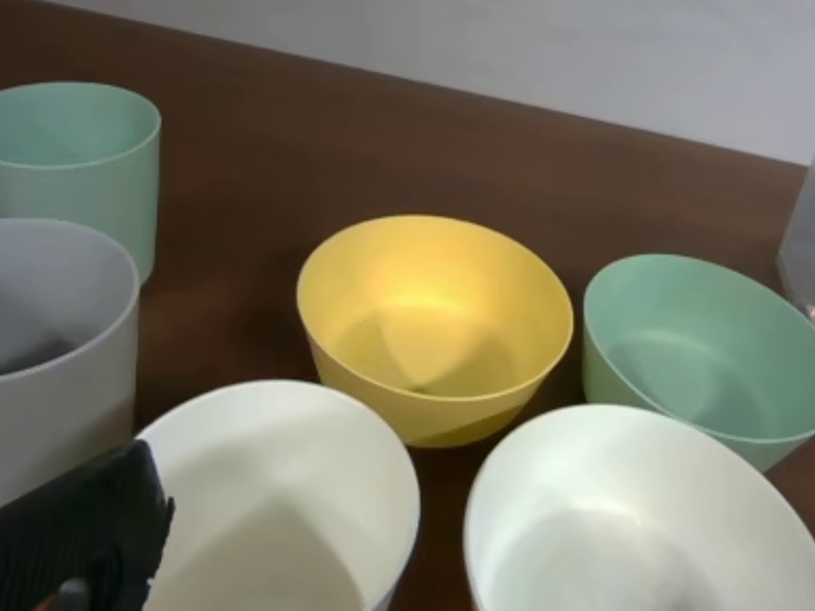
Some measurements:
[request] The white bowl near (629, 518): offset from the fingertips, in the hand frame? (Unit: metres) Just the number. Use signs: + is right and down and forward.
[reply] [+0.051, +0.149, +0.123]
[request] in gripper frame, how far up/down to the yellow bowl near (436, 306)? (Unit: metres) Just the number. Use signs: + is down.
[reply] +0.121
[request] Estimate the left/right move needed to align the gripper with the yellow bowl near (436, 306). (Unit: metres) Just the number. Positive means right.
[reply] -0.034
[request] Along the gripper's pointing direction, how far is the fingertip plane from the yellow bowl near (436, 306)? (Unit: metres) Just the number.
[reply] 0.234
